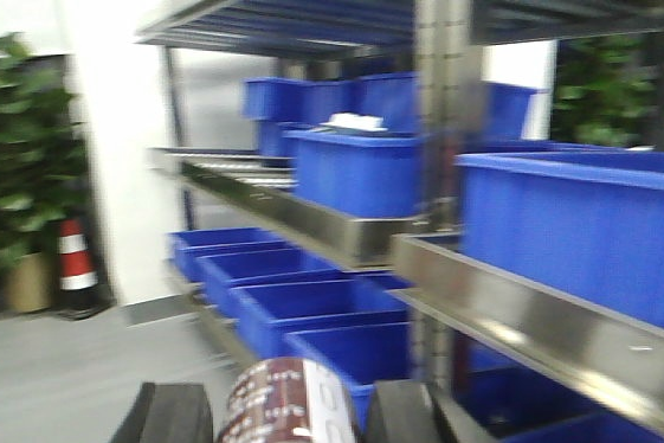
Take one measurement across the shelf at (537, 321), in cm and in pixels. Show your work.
Physical size: about 10.6 cm
Opposite edges: (518, 360), (554, 289)
Size in pixels = sqrt((554 - 518)^2 + (360 - 289)^2) = 80 px
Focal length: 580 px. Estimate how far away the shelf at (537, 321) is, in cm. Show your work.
Distance = focal length * physical size / size in pixels = 580 * 10.6 / 80 = 76.8 cm
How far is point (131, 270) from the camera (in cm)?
277.1
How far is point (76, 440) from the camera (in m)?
2.01
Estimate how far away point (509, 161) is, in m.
0.80
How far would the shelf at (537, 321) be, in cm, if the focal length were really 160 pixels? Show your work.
Distance = focal length * physical size / size in pixels = 160 * 10.6 / 80 = 21.2 cm
